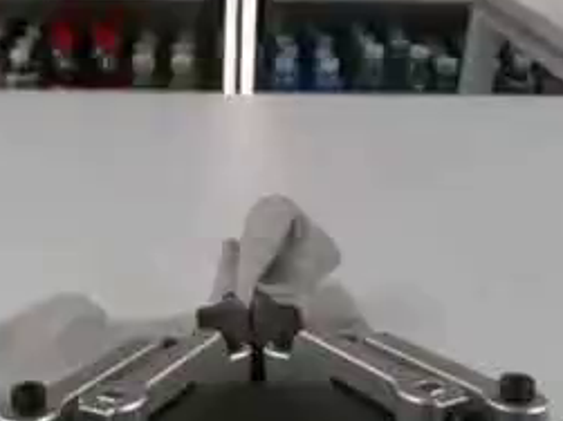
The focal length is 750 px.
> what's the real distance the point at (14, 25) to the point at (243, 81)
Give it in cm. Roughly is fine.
approximately 53 cm
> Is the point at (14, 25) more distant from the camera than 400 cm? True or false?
false
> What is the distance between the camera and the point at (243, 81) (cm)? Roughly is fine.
approximately 122 cm
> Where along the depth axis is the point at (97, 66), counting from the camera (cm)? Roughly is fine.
approximately 128 cm
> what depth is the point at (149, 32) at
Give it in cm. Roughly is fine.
approximately 140 cm
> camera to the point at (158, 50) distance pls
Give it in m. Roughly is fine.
approximately 1.37 m
